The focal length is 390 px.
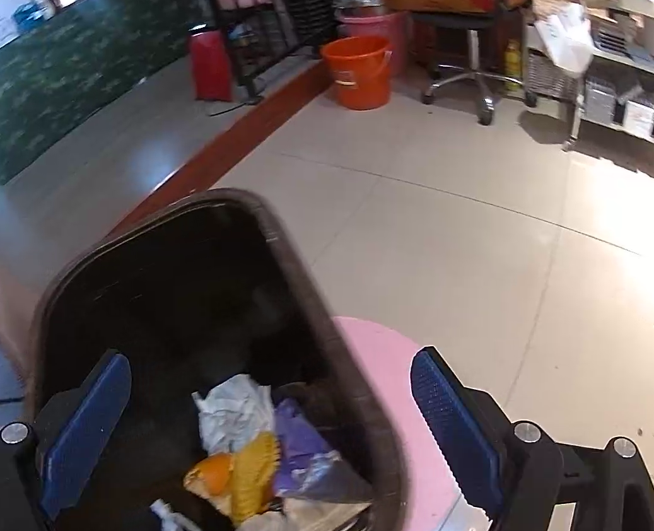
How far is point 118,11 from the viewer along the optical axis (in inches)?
70.94

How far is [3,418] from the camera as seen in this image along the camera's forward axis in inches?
6.73

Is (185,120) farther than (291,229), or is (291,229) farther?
(185,120)

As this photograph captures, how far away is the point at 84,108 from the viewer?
74.31 inches

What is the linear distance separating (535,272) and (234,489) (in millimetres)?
841

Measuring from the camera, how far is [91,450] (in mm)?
74

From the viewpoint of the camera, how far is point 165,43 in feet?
7.081

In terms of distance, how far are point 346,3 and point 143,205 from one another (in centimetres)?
138.0

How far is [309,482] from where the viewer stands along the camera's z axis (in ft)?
0.911

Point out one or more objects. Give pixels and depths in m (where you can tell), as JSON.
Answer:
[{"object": "pink round mat", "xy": [398, 410]}, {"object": "bin", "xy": [51, 297], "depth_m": 0.253}]

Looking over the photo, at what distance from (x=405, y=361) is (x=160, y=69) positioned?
8.415 feet

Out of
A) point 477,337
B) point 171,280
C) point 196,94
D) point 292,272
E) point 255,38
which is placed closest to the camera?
point 292,272

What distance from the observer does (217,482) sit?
1.071 feet

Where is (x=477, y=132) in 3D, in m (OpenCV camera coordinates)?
(0.555, -0.468, 1.281)

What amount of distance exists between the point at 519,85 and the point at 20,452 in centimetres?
176.7

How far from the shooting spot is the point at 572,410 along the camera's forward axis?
2.101 feet

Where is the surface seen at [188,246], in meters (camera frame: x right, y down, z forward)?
(-0.114, -0.015, 0.307)

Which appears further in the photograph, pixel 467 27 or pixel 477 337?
pixel 467 27
